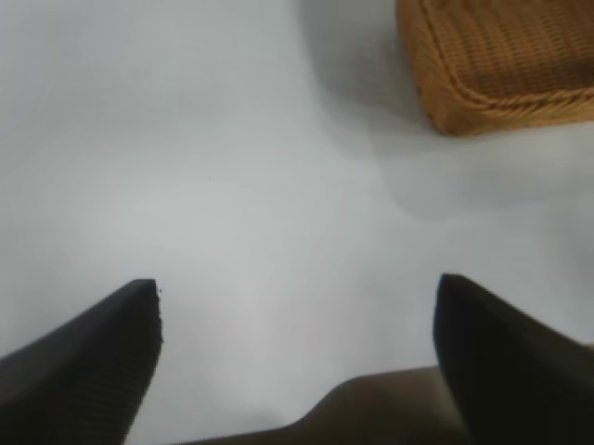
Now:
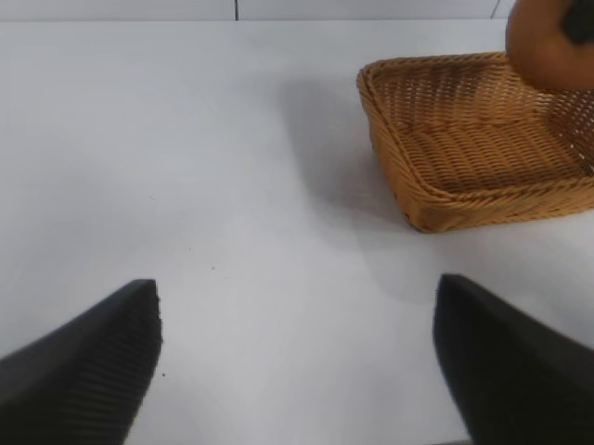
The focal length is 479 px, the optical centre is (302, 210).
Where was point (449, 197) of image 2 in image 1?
[488, 104]
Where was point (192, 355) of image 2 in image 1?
[189, 270]
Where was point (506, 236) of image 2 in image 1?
[540, 141]
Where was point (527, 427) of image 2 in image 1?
on the gripper
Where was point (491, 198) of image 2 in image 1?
[536, 106]
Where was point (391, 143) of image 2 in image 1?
[422, 28]
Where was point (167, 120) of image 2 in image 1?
out of view
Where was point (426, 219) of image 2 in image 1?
[454, 123]
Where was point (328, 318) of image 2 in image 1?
[335, 232]
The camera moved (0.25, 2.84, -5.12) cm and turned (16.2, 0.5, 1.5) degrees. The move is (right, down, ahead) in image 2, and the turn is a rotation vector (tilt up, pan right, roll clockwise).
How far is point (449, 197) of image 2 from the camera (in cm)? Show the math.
Match in image 1: (488, 104)
Lens distortion: small
Without the rotation = (488, 104) rotated by (-16.2, -0.5, -1.5) degrees = (478, 237)
Parallax in y = 237 - 197 = 40 px
Pixels from centre = 237 - 210 = 27 px
Depth = (focal length × move down - pixels from centre × move ahead) / parallax = (479 × 2.84 - 27 × (-5.12)) / 40 = (1360.36 - (-138.24)) / 40 = 1498.6 / 40 = 37.5 cm
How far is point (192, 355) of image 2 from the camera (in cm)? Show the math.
Match in image 1: (189, 270)
Lens distortion: small
Without the rotation = (189, 270) rotated by (-16.2, -0.5, -1.5) degrees = (179, 420)
Parallax in y = 420 - 355 = 65 px
Pixels from centre = 420 - 210 = 210 px
Depth = (focal length × move down - pixels from centre × move ahead) / parallax = (479 × 2.84 - 210 × (-5.12)) / 65 = (1360.36 - (-1075.2)) / 65 = 2435.56 / 65 = 37.5 cm
